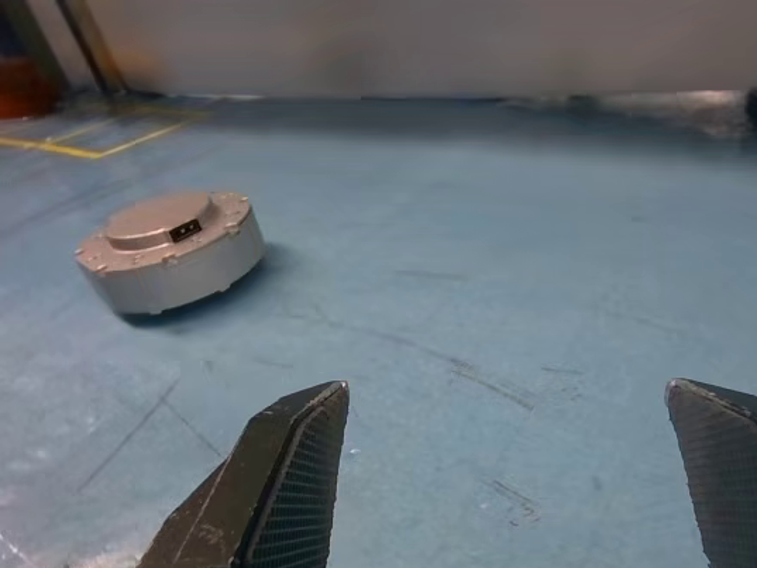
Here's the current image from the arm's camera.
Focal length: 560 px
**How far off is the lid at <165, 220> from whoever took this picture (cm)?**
About 28.6 cm

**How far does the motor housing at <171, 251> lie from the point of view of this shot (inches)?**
About 10.8 in

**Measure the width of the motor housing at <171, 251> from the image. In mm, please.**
About 89 mm

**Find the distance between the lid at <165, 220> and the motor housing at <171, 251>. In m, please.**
About 0.022 m

